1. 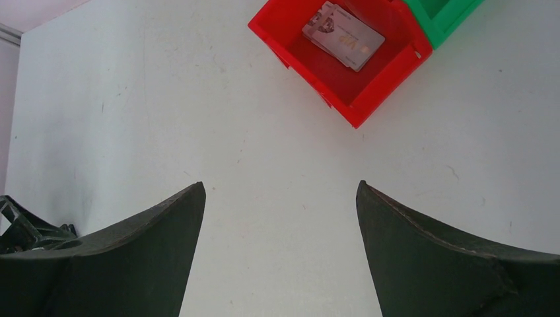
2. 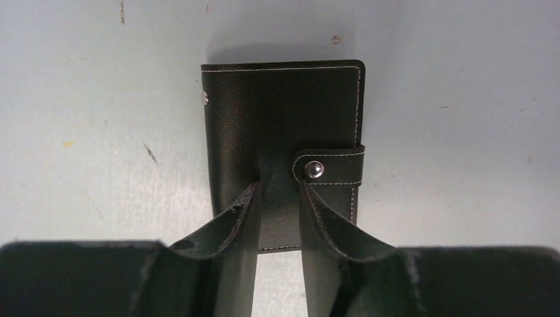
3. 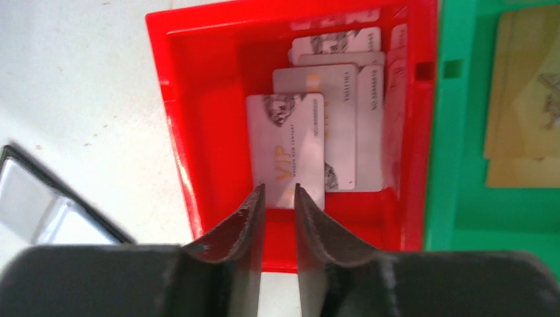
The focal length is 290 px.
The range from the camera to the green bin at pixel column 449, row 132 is 11.2 cm.
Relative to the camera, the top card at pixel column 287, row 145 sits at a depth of 20.4 cm.
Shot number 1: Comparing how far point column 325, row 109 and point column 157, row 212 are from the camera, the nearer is point column 157, row 212.
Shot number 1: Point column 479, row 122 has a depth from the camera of 31.0 cm.
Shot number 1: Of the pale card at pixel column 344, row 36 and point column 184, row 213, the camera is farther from the pale card at pixel column 344, row 36.
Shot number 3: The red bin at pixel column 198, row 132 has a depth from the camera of 14.8 cm.
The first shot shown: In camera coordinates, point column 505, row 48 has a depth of 31.1 cm.
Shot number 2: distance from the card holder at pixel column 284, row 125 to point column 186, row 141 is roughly 5.5 cm
